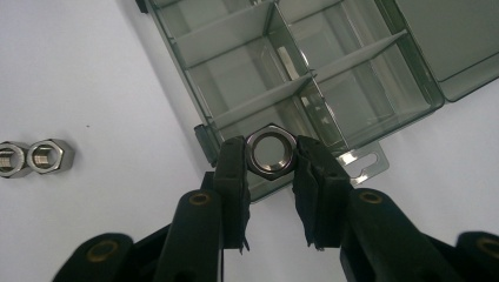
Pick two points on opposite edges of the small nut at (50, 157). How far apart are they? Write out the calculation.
True span ≈ 2.1 cm
Opposite edges: (50, 139), (50, 172)
Span in pixels = 172 - 139 = 33 px
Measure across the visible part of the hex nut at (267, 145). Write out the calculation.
True span ≈ 2.2 cm
Opposite edges: (259, 129), (283, 175)
Span in pixels = √((283 - 259)² + (175 - 129)²) = 52 px
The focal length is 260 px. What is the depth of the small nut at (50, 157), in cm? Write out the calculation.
Depth = focal length × true span / span in pixels = 260 × 2.1 / 33 = 16.5 cm
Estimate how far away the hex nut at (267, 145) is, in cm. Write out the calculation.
Depth = focal length × true span / span in pixels = 260 × 2.2 / 52 = 11.0 cm
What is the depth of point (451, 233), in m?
0.19
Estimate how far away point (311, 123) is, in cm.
18.0
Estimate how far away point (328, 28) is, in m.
0.19
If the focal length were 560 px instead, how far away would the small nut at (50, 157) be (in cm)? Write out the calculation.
Depth = focal length × true span / span in pixels = 560 × 2.1 / 33 = 35.6 cm
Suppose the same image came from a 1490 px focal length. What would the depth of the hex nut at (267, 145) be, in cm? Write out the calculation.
Depth = focal length × true span / span in pixels = 1490 × 2.2 / 52 = 63.0 cm
